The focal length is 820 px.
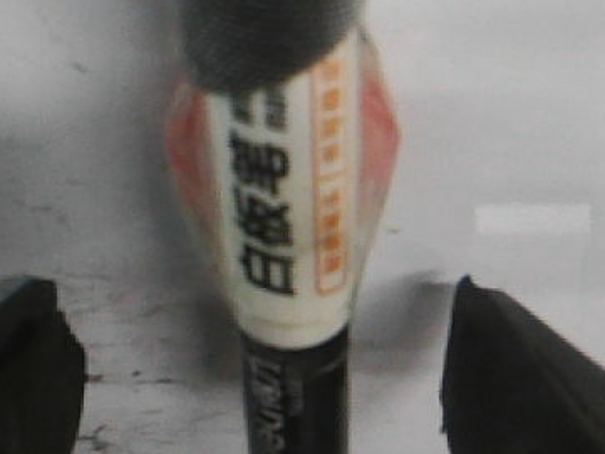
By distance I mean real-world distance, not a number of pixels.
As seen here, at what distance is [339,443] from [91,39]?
0.207ft

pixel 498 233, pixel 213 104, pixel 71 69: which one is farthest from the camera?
pixel 498 233

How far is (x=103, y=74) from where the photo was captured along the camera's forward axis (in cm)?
10.3

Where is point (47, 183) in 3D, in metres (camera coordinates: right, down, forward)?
(-0.036, -0.006, 0.113)

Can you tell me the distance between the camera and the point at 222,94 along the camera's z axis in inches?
3.17

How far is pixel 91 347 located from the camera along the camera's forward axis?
134mm

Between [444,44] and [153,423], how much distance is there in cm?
8.5

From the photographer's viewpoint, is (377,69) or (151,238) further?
(151,238)

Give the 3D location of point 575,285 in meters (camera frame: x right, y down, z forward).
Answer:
(0.043, 0.009, 0.134)

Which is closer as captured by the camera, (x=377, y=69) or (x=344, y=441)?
(x=377, y=69)

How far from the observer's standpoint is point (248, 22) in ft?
0.24

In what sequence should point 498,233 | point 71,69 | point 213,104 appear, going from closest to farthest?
point 213,104
point 71,69
point 498,233

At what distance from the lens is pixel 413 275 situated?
5.14 inches

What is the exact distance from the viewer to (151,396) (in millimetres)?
143

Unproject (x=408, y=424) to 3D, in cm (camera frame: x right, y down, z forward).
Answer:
(1.9, 3.5, 15.4)

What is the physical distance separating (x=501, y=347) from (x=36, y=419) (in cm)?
5.8

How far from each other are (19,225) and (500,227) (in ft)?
0.23

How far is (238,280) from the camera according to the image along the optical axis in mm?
95

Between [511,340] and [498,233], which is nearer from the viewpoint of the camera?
[511,340]

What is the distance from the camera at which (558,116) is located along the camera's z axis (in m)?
0.11

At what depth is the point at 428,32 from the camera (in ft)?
0.34

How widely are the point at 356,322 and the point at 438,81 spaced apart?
1.79 inches

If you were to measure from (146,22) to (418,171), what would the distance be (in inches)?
1.72
